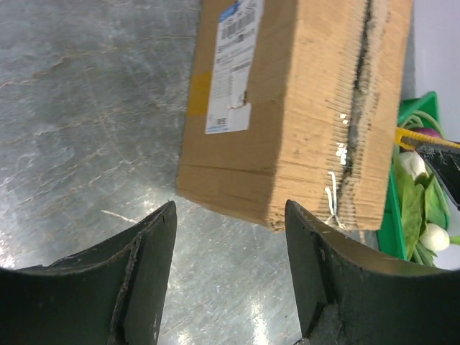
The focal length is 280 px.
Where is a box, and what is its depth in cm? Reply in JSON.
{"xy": [296, 80], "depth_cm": 20.2}
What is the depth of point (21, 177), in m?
0.25
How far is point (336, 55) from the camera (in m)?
0.22
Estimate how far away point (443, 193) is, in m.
0.65
